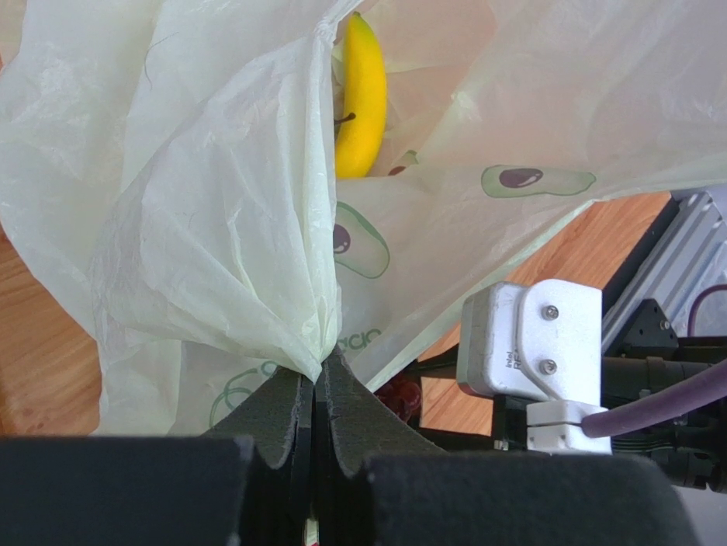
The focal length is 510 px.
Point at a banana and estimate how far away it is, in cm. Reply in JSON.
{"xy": [363, 123], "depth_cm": 38.7}
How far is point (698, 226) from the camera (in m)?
0.65
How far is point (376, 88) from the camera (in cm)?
39.5
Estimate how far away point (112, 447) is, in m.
0.03
